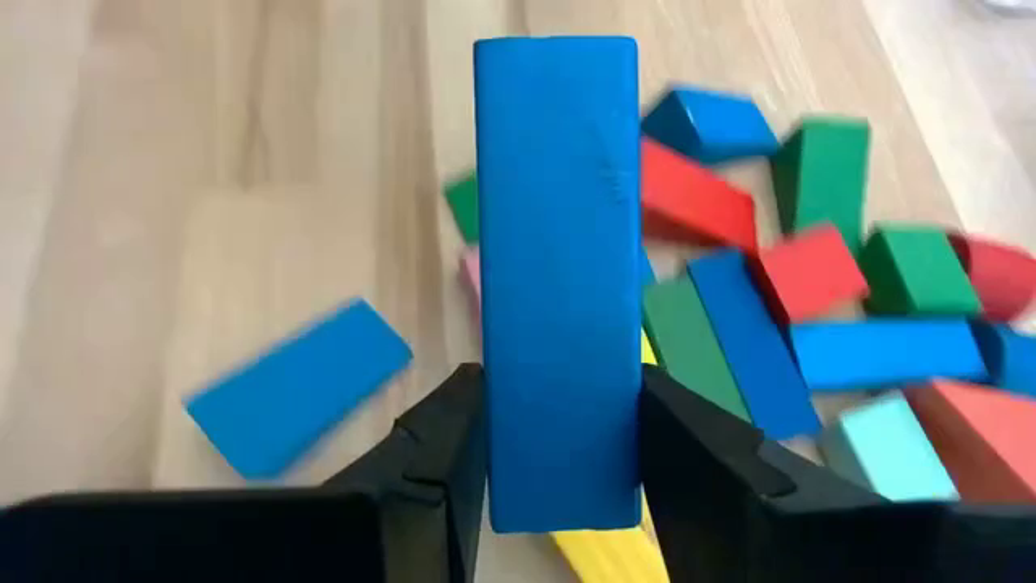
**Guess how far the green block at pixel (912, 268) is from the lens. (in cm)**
20.0 centimetres

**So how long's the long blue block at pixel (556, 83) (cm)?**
9.2 centimetres

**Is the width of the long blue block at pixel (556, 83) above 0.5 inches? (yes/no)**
yes

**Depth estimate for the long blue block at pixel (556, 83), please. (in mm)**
95 millimetres

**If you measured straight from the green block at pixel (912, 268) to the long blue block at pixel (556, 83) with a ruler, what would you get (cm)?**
18.1 centimetres

